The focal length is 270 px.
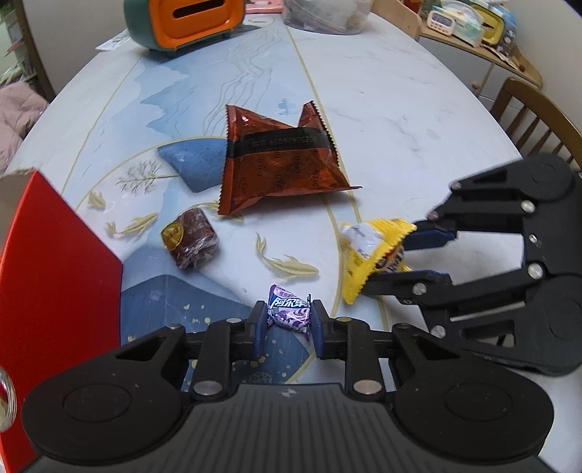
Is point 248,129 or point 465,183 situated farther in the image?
point 248,129

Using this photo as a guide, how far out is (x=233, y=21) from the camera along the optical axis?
367 mm

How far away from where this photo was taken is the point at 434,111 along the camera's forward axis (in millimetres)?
301

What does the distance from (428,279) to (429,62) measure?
513 mm

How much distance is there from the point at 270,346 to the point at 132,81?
42.3 centimetres

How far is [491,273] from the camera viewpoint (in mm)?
189

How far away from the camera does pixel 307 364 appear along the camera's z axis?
15.6 cm

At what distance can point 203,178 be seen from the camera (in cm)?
22.2

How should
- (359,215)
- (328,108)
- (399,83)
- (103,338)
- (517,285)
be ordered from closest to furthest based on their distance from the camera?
(517,285) < (103,338) < (359,215) < (328,108) < (399,83)

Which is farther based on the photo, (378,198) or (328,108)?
(328,108)

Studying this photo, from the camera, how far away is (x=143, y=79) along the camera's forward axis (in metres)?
0.319

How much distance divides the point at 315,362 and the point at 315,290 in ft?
0.158

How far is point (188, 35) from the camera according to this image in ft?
1.100

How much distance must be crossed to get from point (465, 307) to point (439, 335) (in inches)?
0.73

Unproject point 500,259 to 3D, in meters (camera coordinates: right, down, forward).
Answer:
(0.198, 0.016, 0.196)

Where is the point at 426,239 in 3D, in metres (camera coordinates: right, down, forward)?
(0.085, -0.002, 0.151)

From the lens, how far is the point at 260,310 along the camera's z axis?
5.26 inches

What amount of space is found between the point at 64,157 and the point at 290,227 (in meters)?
0.294

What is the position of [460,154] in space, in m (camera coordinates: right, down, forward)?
(0.203, -0.104, 0.261)

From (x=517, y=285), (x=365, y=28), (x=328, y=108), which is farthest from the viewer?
(x=365, y=28)

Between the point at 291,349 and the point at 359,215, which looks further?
the point at 359,215

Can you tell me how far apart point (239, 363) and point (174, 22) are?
47.2cm

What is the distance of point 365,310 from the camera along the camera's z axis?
0.173m
